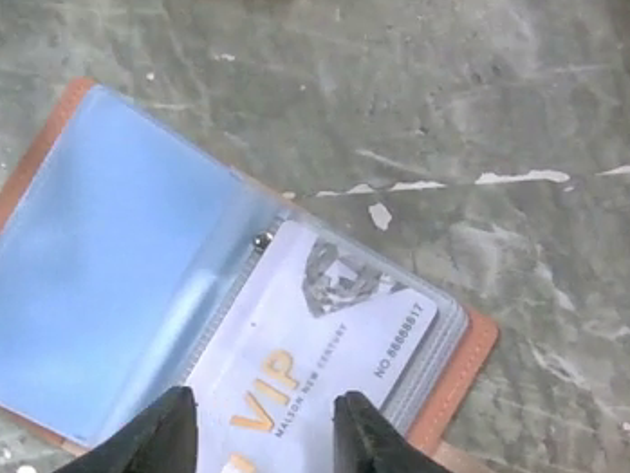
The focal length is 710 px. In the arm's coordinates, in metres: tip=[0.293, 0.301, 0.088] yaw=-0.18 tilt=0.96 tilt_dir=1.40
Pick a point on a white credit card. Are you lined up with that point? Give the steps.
White credit card: at (320, 325)
Spot straight below the gripper: (282, 388)
Gap right in the picture ≈ 0.012 m
Gap up in the picture ≈ 0.018 m
Picture right, in the arm's axes = (cos(yaw), sin(yaw)) = (cos(-0.18), sin(-0.18)) = (0.984, -0.179)
Picture up, in the arm's axes = (-sin(yaw), cos(yaw)) = (0.179, 0.984)
Move = gap right × picture right + gap up × picture up = 0.012 × (0.984, -0.179) + 0.018 × (0.179, 0.984) = (0.015, 0.016) m
Target = tip + move = (0.293, 0.301) + (0.015, 0.016) = (0.308, 0.317) m
Length of the move = √(0.015² + 0.016²) = 0.022 m
Lined up (within 0.02 m)? 0.022 ≥ 0.02, so no
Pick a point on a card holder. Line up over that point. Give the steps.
Card holder: at (107, 284)
Spot straight below the gripper: (282, 388)
Gap right in the picture ≈ -0.052 m
Gap up in the picture ≈ 0.030 m
Picture right, in the arm's axes = (cos(yaw), sin(yaw)) = (cos(-0.18), sin(-0.18)) = (0.984, -0.179)
Picture up, in the arm's axes = (-sin(yaw), cos(yaw)) = (0.179, 0.984)
Move = gap right × picture right + gap up × picture up = -0.052 × (0.984, -0.179) + 0.030 × (0.179, 0.984) = (-0.046, 0.039) m
Target = tip + move = (0.293, 0.301) + (-0.046, 0.039) = (0.247, 0.340) m
Length of the move = √((-0.046)² + 0.039²) = 0.060 m
Lined up before the move (within 0.02 m)? 0.060 ≥ 0.02, so no
